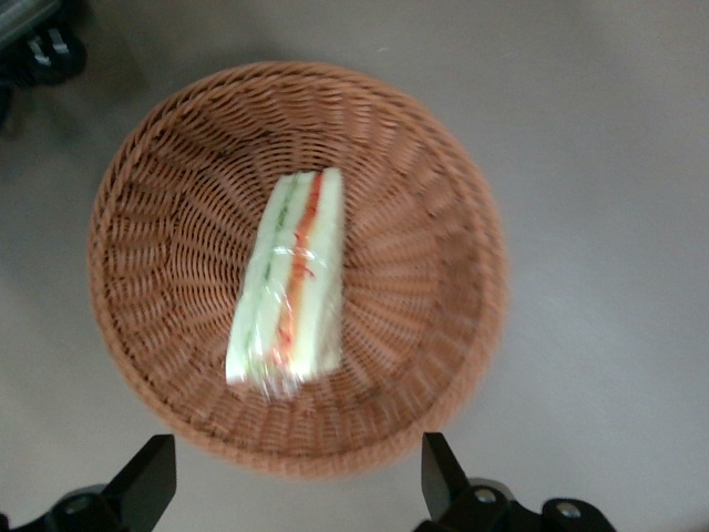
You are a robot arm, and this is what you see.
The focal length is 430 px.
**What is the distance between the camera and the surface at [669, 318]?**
13.1 in

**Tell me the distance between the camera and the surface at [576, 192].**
12.7 in

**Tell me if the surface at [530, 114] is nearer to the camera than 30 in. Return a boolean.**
true

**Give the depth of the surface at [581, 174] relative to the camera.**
12.6 in

